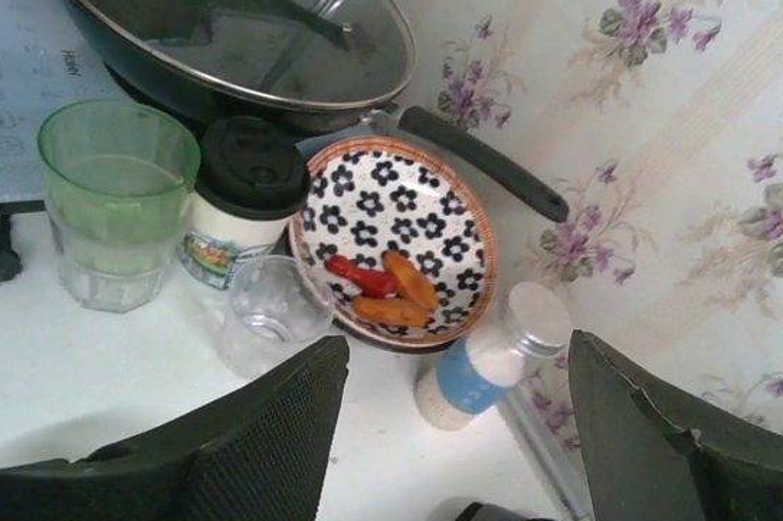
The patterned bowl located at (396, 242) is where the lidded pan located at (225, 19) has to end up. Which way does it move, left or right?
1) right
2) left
1)
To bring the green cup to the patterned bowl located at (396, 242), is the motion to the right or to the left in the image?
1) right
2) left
1)
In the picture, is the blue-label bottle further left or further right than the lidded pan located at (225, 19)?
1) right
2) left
1)
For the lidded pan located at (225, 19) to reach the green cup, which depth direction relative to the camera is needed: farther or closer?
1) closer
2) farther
1)
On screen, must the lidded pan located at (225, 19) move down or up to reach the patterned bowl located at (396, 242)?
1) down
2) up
1)
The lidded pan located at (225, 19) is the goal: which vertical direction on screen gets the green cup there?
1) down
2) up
2)
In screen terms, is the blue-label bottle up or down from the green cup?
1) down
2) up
1)
